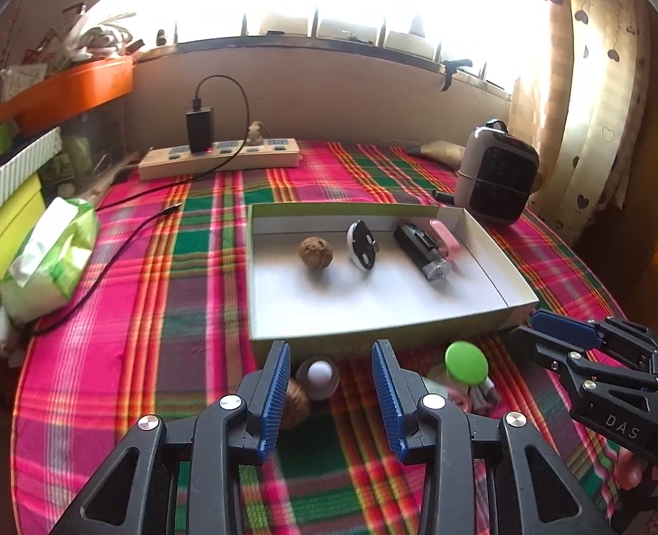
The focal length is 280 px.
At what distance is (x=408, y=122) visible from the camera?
54.9 centimetres

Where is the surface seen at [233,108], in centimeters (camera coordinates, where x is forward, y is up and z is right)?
(46.6, 31.3, -18.6)

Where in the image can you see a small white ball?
[319, 371]

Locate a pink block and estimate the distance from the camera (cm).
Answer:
[446,236], 26.8 cm

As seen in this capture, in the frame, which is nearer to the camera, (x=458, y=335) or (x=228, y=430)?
(x=228, y=430)

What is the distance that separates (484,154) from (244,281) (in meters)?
0.315

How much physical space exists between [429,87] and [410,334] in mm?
574

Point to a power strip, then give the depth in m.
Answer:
(220, 159), 0.366 m

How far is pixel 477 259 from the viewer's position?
28.0 centimetres

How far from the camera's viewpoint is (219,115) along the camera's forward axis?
46.6 cm

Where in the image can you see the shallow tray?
(257, 285)

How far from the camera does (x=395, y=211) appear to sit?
0.924 feet

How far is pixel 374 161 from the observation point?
473 millimetres

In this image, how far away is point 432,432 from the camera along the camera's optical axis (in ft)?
0.219

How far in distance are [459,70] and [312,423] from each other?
0.731 meters

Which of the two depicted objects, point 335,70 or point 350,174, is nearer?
point 350,174

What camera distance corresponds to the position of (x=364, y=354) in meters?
0.177

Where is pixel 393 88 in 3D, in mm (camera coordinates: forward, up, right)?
(496, 377, 134)

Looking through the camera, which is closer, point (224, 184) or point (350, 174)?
point (224, 184)

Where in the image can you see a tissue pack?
[51, 258]

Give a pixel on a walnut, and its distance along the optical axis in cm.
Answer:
(295, 408), 13.0 cm

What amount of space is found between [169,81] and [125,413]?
0.552 meters

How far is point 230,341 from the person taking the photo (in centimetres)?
18.1
